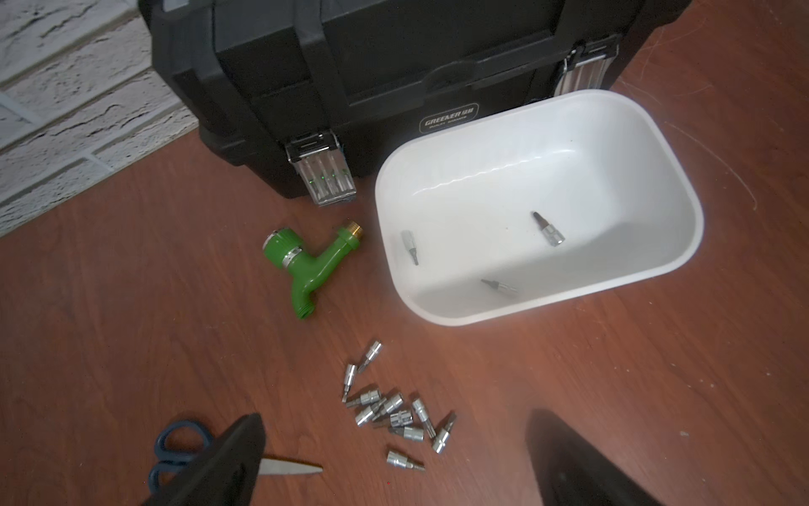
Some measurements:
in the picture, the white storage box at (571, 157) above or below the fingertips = above
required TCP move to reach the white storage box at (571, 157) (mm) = 188 right; 42 up; 259 forward
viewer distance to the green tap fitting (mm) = 293
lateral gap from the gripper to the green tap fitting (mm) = 91 left
